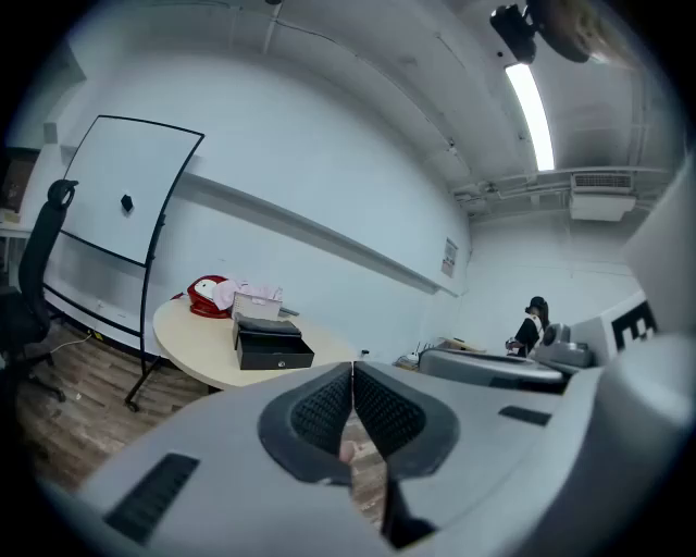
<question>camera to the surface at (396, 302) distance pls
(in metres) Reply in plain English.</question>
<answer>The depth is 1.99 meters.</answer>
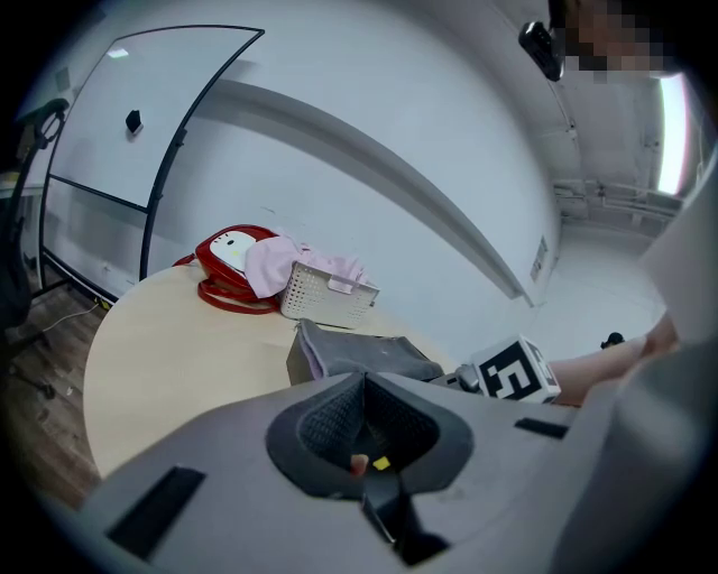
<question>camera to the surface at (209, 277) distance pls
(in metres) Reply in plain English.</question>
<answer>The depth is 0.33 meters.</answer>
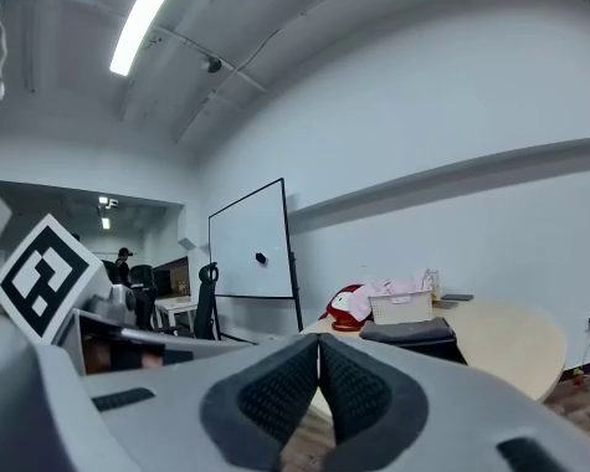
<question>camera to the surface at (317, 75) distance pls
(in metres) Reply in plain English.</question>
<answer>The depth is 1.45 meters.</answer>
